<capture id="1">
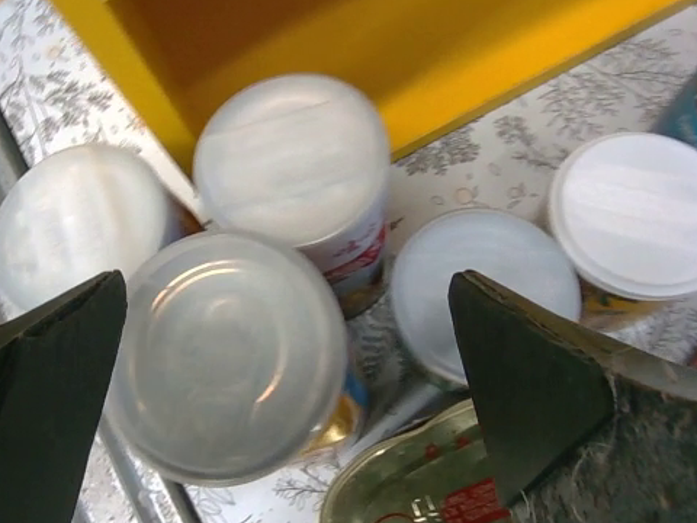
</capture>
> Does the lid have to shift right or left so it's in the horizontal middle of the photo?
Right
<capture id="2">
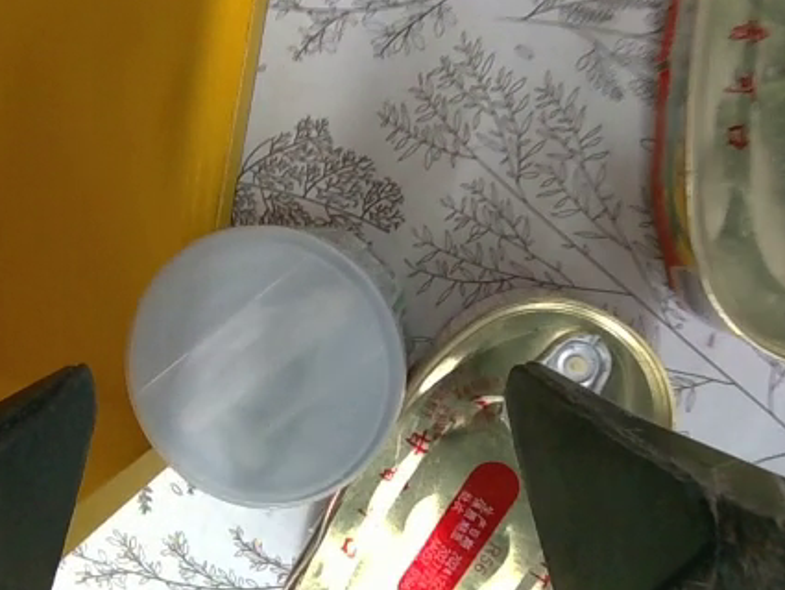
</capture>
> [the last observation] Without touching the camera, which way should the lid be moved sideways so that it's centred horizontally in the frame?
Right
